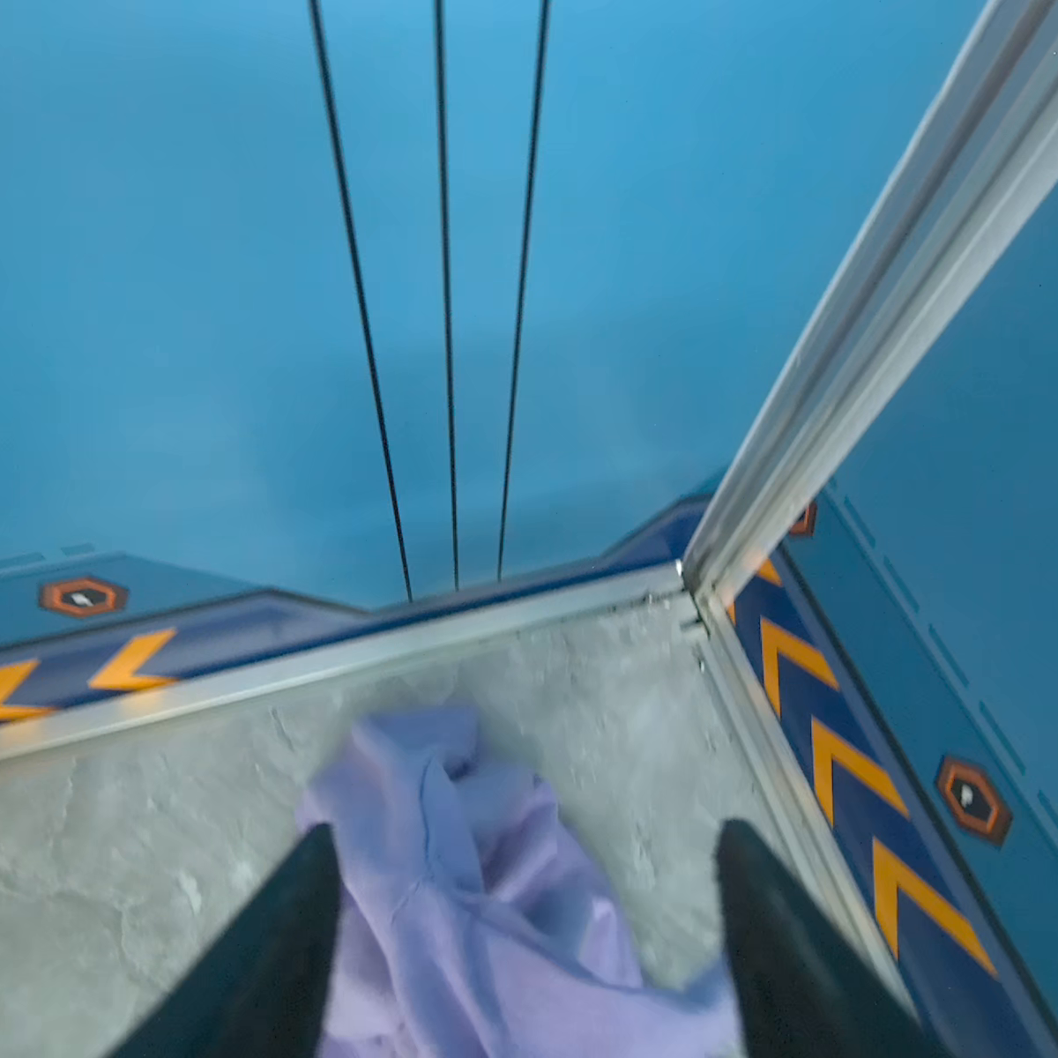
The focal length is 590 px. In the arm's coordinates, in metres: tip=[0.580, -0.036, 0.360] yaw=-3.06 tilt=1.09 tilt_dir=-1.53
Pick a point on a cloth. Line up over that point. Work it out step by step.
Cloth: pixel (488, 957)
Where the gripper would land: (489, 935)
Error right in the image: about -0.001 m
Error up in the image: about -0.008 m
Image right, in the arm's axes = (cos(yaw), sin(yaw)) = (cos(-3.06), sin(-3.06)) = (-0.997, -0.082)
Image up, in the arm's axes = (-sin(yaw), cos(yaw)) = (0.082, -0.997)
Move = error right * image right + error up * image up = -0.001 * (-0.997, -0.082) + (-0.008) * (0.082, -0.997) = (0.000, 0.008) m
Goal = tip + move = (0.580, -0.036) + (0.000, 0.008) = (0.580, -0.028) m
Distance to move = sqrt(0.000^2 + 0.008^2) = 0.008 m
Lined up before moving (within 0.02 m)? 0.008 < 0.02, so yes
